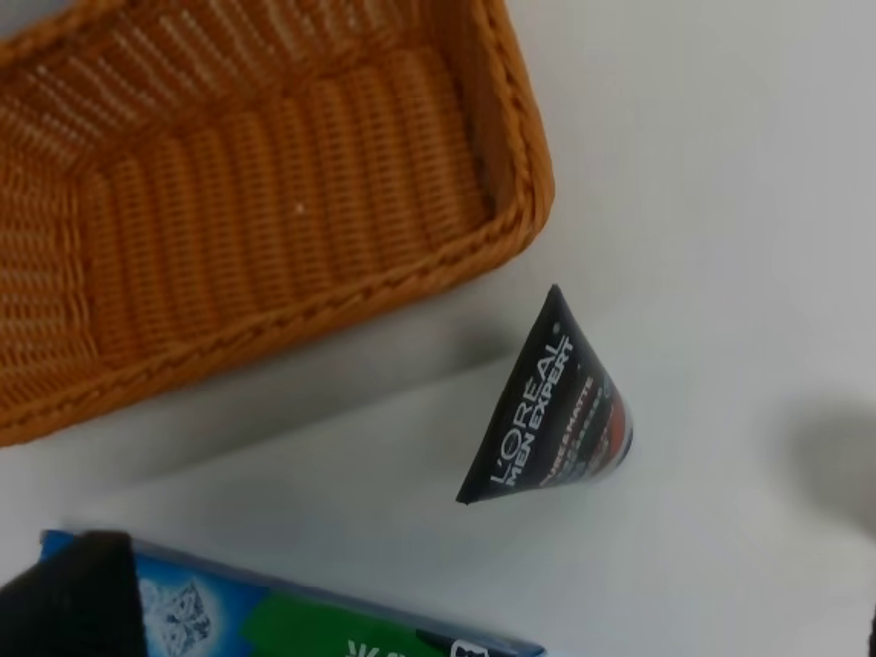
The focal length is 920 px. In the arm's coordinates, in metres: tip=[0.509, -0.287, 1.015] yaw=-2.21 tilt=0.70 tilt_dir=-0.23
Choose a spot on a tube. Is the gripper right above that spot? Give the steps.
Tube: pixel (551, 404)
Spot straight below the gripper: (721, 599)
Offset right in the image ≈ -0.043 m
Offset up in the image ≈ 0.066 m
Image right, in the arm's axes = (cos(yaw), sin(yaw)) = (cos(-2.21), sin(-2.21)) = (-0.597, -0.803)
Image up, in the arm's axes = (-sin(yaw), cos(yaw)) = (0.803, -0.597)
Move = offset right * image right + offset up * image up = -0.043 * (-0.597, -0.803) + 0.066 * (0.803, -0.597) = (0.079, -0.005) m
Target = tip + move = (0.509, -0.287) + (0.079, -0.005) = (0.588, -0.292) m
Distance to move = sqrt(0.079^2 + (-0.005)^2) = 0.079 m
Lined up (within 0.02 m)? 0.079 >= 0.02, so no
